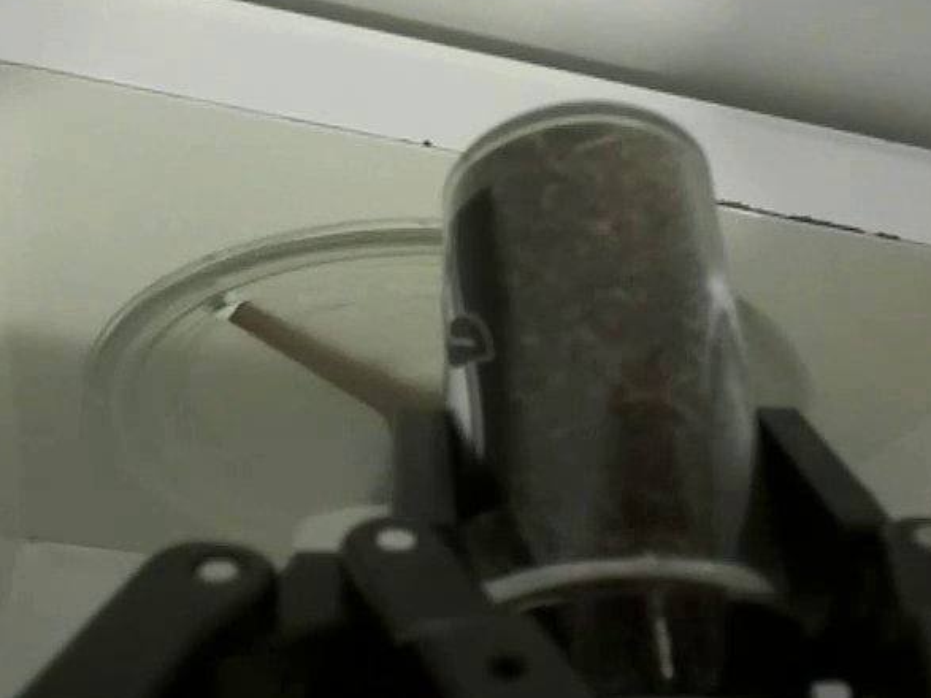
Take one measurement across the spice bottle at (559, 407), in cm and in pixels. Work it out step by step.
Physical span ≈ 3.9 cm
Endpoints: (452, 418), (747, 389)
Span in the image = √((747 − 452)² + (418 − 389)²) = 296 px
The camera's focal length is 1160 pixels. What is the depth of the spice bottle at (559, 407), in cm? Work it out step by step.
Depth = focal length × physical span ÷ span in the image = 1160 × 3.9 ÷ 296 = 15.3 cm
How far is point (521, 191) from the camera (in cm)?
17.1
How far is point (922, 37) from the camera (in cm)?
35.6
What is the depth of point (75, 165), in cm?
34.5
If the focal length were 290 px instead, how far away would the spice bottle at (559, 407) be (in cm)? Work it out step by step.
Depth = focal length × physical span ÷ span in the image = 290 × 3.9 ÷ 296 = 3.8 cm
